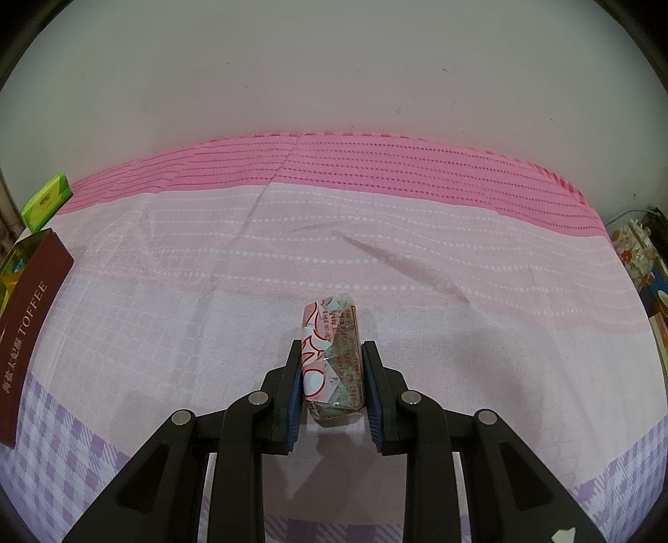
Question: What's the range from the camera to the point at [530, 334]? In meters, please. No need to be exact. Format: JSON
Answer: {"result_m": 0.13}

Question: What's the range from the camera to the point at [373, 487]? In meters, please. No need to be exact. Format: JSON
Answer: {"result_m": 0.09}

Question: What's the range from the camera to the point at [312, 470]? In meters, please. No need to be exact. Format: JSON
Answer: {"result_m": 0.09}

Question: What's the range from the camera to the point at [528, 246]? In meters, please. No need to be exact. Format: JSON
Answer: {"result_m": 0.18}

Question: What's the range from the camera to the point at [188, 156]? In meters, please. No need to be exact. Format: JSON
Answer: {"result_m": 0.30}

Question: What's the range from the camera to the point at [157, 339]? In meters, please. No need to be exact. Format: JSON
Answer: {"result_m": 0.13}

